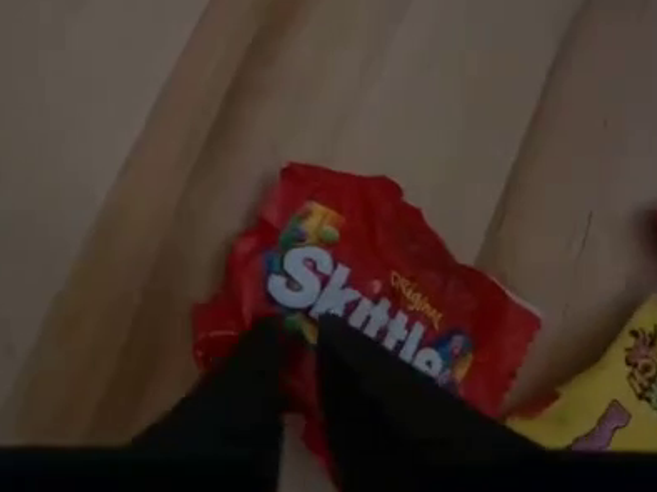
(1) A box must be placed so both the yellow candy packet at (x=639, y=404) and the red candy packet at (x=342, y=254) are to its right in the image. Which one should it sit just beside, the yellow candy packet at (x=639, y=404) or the red candy packet at (x=342, y=254)? Return JSON.
Solution: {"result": "the red candy packet"}
(2) Cropping in from just one edge, from which edge, bottom or top, would the red candy packet at (x=342, y=254) survive longer than the yellow candy packet at (x=639, y=404)? Return JSON.
Solution: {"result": "bottom"}
(3) If the red candy packet at (x=342, y=254) tows the yellow candy packet at (x=639, y=404) behind it, which way is the pair heading in the image, right or left? Return JSON.
Solution: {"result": "left"}
